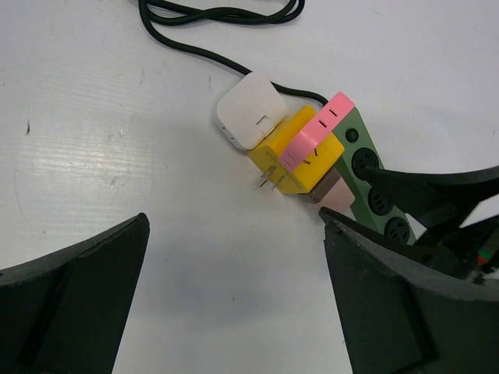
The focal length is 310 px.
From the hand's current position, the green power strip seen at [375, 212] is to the right.
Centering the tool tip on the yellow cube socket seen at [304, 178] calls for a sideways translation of 2.2 inches to the right.
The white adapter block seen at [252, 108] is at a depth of 11.5 inches.
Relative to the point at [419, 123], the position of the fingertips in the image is lower.
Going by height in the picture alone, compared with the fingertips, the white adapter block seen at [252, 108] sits higher.
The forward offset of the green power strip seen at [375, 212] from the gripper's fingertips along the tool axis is 4.6 inches.
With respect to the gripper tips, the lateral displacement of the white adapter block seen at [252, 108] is 0.3 inches to the right.
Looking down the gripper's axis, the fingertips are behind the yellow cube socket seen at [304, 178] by 4.0 inches.
